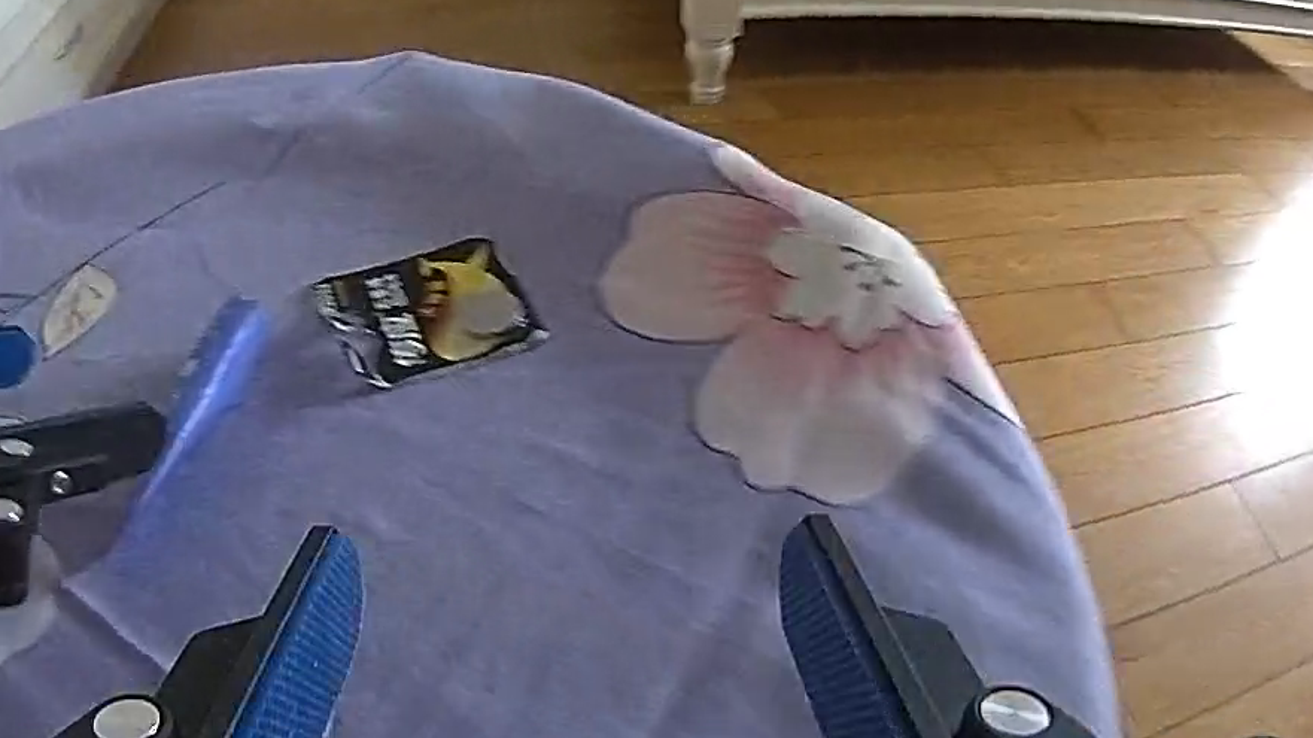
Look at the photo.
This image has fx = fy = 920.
Should a gripper that must stay clear of the wrapper avoid moving left from the card at (x=435, y=312), as seen by the camera? Answer: yes
Reading the image from its right edge, does the card at (x=435, y=312) come later than the wrapper? Answer: no
